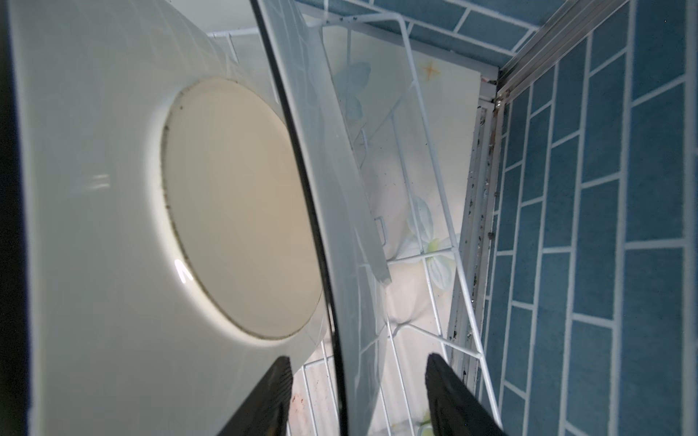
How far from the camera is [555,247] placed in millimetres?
277

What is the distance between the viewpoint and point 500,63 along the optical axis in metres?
0.39

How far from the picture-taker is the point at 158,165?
0.10m

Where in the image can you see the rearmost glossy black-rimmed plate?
[336, 189]

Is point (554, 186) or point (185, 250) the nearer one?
point (185, 250)

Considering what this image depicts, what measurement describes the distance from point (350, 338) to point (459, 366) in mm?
317

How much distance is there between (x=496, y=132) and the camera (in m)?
0.40

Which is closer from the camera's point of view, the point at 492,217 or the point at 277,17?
the point at 277,17

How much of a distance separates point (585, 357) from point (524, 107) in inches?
12.97

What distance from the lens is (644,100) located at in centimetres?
22.2

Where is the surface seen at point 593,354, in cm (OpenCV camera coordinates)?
(21.1, 10.4, 21.7)

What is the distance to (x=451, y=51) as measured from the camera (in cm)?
38.5

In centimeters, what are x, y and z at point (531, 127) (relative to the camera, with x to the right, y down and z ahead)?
(25.4, -13.7, 35.6)

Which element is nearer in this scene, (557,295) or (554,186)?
(557,295)

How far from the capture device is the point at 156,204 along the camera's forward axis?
9.6 cm

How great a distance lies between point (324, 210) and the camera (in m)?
0.07

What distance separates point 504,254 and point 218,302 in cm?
37.1

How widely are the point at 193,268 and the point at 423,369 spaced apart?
0.961 feet
